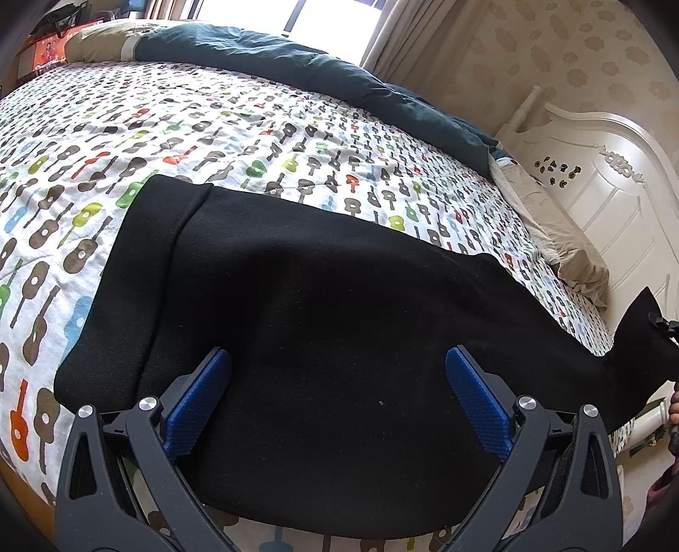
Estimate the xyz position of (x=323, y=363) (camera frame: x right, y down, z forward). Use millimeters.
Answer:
(-7, 40, 113)

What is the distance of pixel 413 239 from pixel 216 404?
0.17m

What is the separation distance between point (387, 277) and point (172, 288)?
114 millimetres

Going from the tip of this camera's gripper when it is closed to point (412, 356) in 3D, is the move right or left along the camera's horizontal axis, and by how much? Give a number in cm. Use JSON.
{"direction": "right", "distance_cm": 3.9}

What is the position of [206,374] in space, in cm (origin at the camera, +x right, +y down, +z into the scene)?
(-4.9, 3.7, 8.2)

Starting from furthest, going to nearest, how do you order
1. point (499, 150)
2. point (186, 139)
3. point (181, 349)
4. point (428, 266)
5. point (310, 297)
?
1. point (499, 150)
2. point (186, 139)
3. point (428, 266)
4. point (310, 297)
5. point (181, 349)

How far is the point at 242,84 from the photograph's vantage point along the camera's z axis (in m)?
0.41

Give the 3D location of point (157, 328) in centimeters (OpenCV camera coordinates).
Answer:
(-8.0, 2.4, 9.3)

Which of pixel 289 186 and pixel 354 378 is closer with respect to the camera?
pixel 354 378

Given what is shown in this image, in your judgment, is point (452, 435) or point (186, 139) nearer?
point (452, 435)

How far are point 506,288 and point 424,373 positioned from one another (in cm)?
17.0

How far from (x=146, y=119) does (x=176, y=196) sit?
21.3 centimetres

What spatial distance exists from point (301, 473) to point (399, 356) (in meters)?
0.08

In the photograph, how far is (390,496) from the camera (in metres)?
0.08

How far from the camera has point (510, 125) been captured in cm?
111.3

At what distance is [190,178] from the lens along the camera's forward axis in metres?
0.17

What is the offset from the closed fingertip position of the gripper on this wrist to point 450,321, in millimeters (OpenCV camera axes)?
(74, -3, 31)

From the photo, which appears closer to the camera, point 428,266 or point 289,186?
point 428,266

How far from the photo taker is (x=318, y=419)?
0.325ft

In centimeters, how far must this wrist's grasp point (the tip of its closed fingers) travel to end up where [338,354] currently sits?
1.3

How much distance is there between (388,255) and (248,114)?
30.0cm

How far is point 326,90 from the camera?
1.823ft

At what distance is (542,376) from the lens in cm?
16.2

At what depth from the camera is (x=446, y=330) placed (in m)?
0.15

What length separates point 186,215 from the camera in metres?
0.12

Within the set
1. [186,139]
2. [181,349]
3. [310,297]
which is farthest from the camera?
[186,139]

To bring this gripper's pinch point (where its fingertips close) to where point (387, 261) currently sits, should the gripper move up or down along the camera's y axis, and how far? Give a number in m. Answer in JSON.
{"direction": "up", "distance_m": 0.043}
